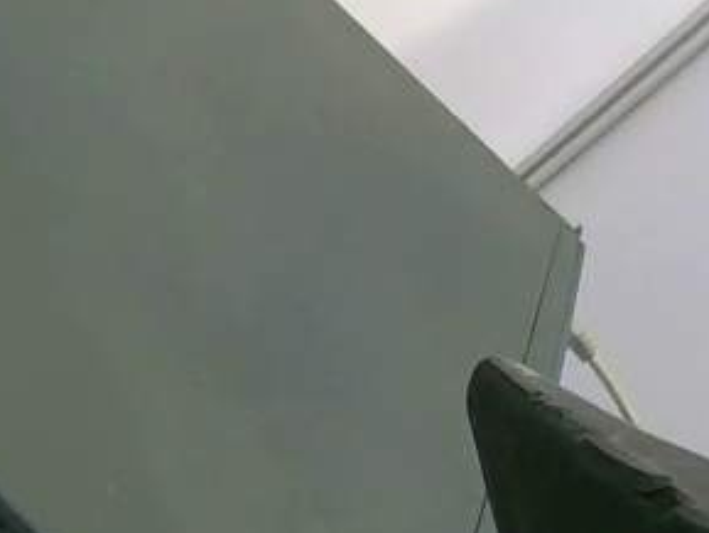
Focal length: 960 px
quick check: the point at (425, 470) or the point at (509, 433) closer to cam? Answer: the point at (509, 433)
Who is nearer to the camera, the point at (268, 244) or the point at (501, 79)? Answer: the point at (268, 244)
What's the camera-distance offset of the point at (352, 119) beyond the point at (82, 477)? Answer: 261 mm
